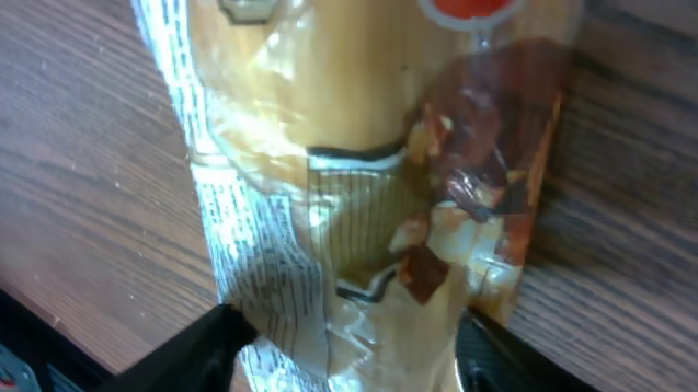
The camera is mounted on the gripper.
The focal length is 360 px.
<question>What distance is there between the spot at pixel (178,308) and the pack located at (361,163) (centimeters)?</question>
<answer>17.6cm</answer>
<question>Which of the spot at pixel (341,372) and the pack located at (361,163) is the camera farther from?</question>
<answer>the spot at pixel (341,372)</answer>
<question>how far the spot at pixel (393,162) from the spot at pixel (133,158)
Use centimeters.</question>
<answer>13.8cm</answer>
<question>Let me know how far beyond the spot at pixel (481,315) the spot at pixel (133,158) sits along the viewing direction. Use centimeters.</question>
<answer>7.3cm</answer>
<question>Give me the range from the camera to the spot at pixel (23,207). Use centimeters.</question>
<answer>22.6cm</answer>
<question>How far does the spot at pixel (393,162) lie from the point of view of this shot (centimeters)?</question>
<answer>6.8cm</answer>
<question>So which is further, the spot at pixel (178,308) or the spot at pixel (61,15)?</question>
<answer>the spot at pixel (178,308)</answer>
